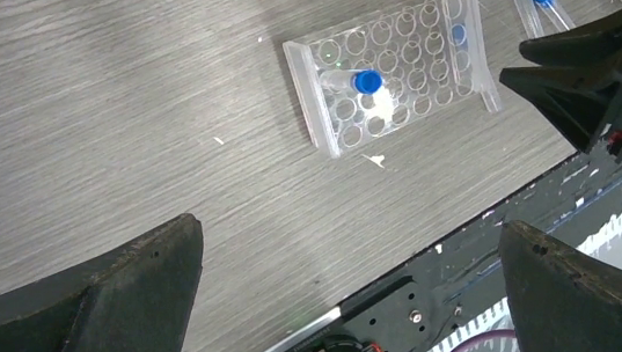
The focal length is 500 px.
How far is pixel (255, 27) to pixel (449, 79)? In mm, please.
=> 148 millimetres
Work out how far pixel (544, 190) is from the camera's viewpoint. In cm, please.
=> 46.8 centimetres
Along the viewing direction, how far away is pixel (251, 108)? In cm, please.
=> 33.1 centimetres
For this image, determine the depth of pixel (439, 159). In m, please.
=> 0.406 metres
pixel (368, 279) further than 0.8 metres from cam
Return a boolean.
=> false
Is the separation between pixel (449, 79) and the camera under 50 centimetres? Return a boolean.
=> true
